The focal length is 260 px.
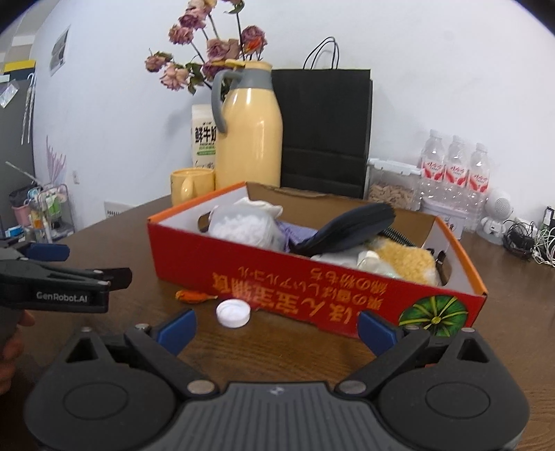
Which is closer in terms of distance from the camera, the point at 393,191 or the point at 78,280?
the point at 78,280

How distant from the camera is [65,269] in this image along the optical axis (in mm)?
129

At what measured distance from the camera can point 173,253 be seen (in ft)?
0.809

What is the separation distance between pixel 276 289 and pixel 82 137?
5.056ft

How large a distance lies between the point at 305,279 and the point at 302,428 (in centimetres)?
15.8

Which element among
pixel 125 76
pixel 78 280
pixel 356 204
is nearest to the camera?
pixel 78 280

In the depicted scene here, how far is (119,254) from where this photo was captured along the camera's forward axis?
0.323 meters

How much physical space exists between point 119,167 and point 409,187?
1.159 meters

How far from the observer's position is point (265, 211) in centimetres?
26.9

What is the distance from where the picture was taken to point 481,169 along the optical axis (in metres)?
0.449

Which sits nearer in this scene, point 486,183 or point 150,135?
point 486,183

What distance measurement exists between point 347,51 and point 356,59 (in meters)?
0.033

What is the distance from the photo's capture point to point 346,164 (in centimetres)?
52.5

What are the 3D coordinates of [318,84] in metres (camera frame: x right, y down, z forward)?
(0.089, -0.372, 0.484)

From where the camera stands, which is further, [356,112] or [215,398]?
[356,112]

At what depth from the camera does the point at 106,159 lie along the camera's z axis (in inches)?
39.69

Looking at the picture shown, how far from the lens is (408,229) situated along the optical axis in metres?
0.362

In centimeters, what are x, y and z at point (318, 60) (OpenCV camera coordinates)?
(10.4, -50.1, 53.9)

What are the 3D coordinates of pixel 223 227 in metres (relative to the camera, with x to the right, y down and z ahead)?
(-0.060, -0.025, 0.272)

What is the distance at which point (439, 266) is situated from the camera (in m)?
0.274

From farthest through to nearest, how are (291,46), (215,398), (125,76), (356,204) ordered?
1. (125,76)
2. (291,46)
3. (356,204)
4. (215,398)

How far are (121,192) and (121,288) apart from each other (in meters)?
1.099

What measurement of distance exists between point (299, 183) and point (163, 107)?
24.88 inches
